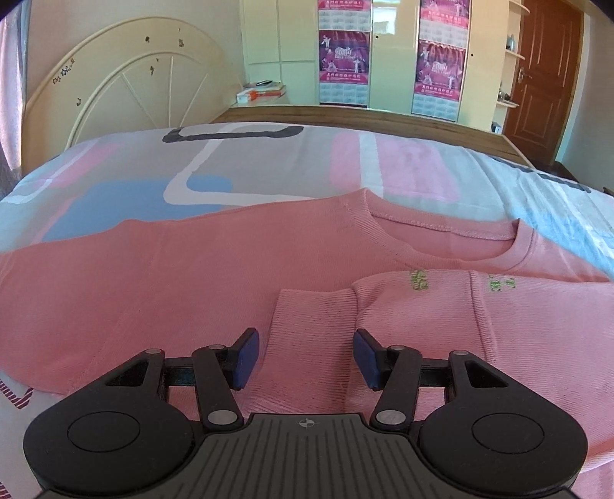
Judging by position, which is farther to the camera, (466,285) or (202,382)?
(466,285)

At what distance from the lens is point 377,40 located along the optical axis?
1622mm

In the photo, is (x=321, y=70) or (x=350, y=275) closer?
(x=350, y=275)

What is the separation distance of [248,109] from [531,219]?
75.12 inches

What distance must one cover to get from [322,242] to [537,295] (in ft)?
0.639

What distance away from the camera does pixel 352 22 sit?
154.6 cm

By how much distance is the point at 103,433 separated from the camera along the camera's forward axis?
0.042 m

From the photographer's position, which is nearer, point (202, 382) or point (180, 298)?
point (202, 382)

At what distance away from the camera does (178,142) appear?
415 millimetres

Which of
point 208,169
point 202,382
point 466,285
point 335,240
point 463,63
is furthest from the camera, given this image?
point 463,63

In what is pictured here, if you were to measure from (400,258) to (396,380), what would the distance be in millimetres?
157

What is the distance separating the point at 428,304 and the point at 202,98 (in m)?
1.767

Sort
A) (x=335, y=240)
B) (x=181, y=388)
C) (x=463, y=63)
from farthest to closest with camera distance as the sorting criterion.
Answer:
(x=463, y=63)
(x=335, y=240)
(x=181, y=388)

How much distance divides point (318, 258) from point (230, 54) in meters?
2.185

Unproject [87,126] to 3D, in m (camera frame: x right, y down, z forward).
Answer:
(-0.789, -0.502, 0.715)

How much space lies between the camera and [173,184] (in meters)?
0.319

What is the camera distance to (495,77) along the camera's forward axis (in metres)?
1.562

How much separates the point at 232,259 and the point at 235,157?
19.9 cm

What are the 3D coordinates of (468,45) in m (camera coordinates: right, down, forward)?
(1.267, -1.712, 1.443)

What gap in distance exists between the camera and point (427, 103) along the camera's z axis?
6.232 ft

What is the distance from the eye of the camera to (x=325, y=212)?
10.17 inches

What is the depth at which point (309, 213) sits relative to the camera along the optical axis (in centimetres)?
25.9

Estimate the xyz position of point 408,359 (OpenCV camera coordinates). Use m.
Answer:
(0.033, 0.030, 0.085)
